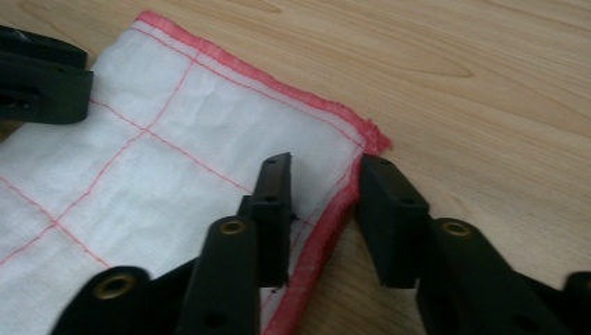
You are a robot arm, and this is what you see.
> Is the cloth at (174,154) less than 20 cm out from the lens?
Yep.
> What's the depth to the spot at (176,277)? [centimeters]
6.2 cm.
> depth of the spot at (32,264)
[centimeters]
9.8 cm.
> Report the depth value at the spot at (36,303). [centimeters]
8.7 cm.
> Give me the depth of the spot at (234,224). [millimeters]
69 mm.
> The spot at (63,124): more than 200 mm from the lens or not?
Nope.
